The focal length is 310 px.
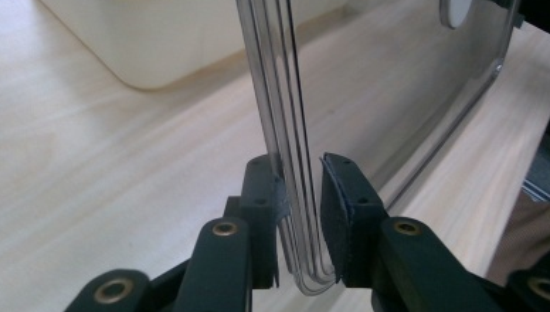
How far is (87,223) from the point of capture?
0.167 meters

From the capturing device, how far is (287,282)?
6.68 inches

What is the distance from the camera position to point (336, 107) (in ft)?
0.851

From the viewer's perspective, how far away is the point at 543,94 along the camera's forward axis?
332mm

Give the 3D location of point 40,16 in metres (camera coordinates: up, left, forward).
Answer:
(0.117, 0.196, 0.253)

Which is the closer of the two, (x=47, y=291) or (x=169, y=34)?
(x=47, y=291)

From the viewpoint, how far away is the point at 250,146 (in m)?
0.219

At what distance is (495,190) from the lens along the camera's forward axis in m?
0.240

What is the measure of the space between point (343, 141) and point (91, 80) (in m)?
0.195

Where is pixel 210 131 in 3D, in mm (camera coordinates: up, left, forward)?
(18, 46, 220)

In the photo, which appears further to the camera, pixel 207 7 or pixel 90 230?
pixel 207 7

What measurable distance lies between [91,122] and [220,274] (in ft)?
0.622

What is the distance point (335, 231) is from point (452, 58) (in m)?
0.272

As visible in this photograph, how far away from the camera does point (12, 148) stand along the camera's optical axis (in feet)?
0.598

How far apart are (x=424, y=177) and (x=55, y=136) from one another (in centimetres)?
25.8

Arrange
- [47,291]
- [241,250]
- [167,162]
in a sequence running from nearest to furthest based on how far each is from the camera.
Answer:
[241,250], [47,291], [167,162]

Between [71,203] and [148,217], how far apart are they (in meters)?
0.043

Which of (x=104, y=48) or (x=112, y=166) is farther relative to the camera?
(x=104, y=48)

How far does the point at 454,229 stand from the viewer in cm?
21.3

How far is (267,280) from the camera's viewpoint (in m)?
0.079

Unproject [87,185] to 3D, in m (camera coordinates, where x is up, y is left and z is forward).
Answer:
(-0.017, 0.111, 0.179)

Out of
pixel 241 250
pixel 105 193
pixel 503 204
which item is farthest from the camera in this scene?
pixel 503 204

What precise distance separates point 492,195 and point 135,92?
0.281 m
